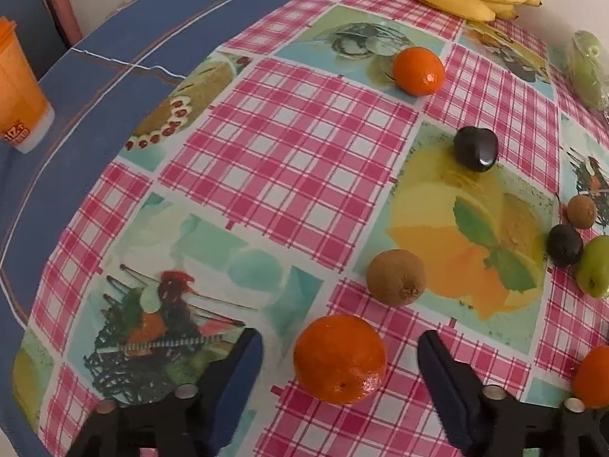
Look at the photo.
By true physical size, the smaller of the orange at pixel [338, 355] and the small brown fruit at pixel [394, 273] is the small brown fruit.
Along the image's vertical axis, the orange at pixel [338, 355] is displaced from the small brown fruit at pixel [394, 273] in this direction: down.
